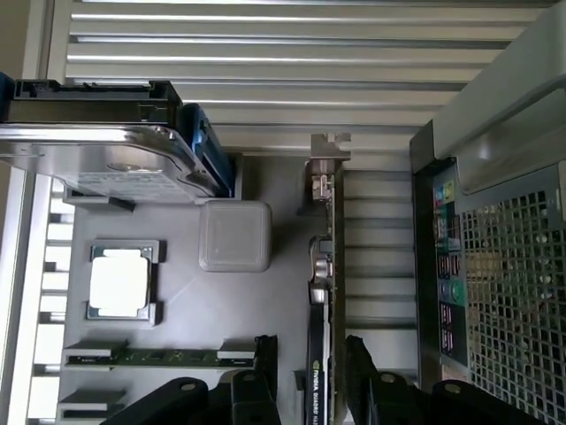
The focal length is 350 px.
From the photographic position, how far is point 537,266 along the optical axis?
0.160m

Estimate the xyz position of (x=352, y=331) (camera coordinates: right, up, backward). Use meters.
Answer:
(0.055, -0.091, -0.275)

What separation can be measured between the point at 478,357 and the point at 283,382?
0.449 ft

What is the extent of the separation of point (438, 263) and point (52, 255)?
0.307 m

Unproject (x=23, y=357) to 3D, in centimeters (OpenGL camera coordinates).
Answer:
(-20.7, -11.2, -27.5)

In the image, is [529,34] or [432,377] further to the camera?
[432,377]

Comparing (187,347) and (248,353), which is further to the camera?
(187,347)

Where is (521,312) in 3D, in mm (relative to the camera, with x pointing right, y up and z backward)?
(118, -47, -170)

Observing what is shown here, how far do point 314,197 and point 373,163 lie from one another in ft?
0.291

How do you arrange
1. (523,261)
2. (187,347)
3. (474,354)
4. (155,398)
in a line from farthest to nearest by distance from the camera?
(187,347) → (474,354) → (523,261) → (155,398)

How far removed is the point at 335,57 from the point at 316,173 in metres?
0.162

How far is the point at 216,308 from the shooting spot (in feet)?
0.892

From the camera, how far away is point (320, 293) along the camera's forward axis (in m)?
0.201

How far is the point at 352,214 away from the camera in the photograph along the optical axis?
0.288 meters

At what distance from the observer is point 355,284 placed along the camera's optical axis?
0.280 m

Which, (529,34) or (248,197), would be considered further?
(248,197)

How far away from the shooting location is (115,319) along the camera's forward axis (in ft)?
0.856

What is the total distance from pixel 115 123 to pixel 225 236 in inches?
2.43

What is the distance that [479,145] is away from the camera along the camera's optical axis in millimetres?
219

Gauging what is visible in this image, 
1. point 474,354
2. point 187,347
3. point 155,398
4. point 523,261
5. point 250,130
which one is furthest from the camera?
point 250,130

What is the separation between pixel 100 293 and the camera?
259 millimetres

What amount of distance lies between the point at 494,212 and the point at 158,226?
0.235 metres

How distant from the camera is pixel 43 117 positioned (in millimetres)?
135
